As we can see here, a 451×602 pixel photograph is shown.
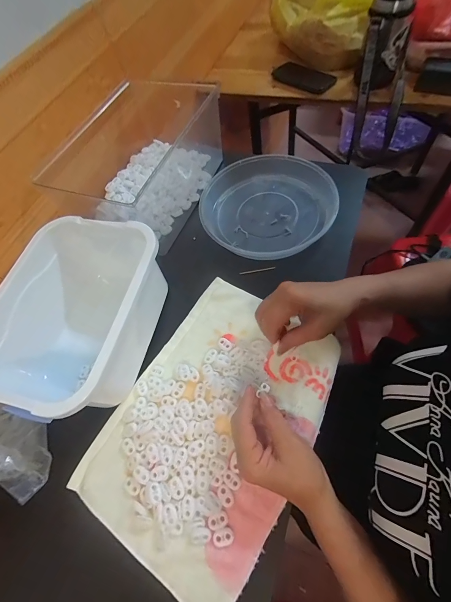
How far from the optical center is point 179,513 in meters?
0.33

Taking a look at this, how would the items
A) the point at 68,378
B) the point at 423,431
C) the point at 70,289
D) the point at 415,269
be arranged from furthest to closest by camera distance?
the point at 70,289 → the point at 68,378 → the point at 415,269 → the point at 423,431

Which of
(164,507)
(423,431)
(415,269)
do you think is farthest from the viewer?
(415,269)

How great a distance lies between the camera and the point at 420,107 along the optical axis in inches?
25.44

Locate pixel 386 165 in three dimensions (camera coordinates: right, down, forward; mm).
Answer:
(865, -724, 1474)

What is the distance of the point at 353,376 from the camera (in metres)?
0.63

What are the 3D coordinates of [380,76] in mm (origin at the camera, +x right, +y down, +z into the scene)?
(373, -538, 649)

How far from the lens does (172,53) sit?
1.15 metres

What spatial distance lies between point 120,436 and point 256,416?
0.604 ft

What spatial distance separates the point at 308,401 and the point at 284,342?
82 mm

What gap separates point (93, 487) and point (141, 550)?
8.9cm

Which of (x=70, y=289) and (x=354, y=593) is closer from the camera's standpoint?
(x=354, y=593)

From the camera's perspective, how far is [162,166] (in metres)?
0.58

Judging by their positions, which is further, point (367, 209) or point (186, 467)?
point (367, 209)

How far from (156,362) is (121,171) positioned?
403 mm

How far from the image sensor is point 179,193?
56.7 cm

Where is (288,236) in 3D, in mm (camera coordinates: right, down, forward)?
(111, -113, 489)

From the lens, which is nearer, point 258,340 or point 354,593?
point 354,593

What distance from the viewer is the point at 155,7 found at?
3.190 ft

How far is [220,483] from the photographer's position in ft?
1.11

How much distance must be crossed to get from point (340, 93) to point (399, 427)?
78.2 centimetres

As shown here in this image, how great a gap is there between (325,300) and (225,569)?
301 mm

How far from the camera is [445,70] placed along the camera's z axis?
60.1 centimetres
